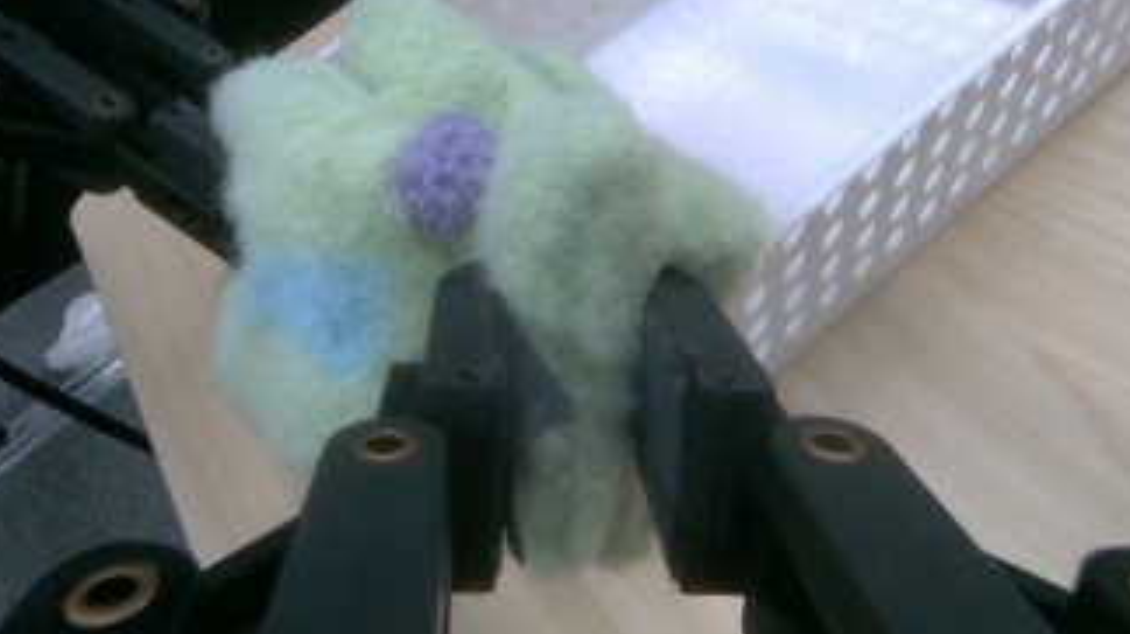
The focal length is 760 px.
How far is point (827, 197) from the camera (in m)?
0.194
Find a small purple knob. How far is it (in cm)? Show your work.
Pixel: (442, 173)
Opposite edges: (395, 156), (481, 185)
Size in the image = √((481 − 395)² + (185 − 156)²) = 91 px
Physical size ≈ 1.2 cm
Distance from the camera = focal length × physical size / size in the image = 760 × 1.2 / 91 = 10.0 cm
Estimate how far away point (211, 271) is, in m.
0.394
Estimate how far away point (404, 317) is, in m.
0.101
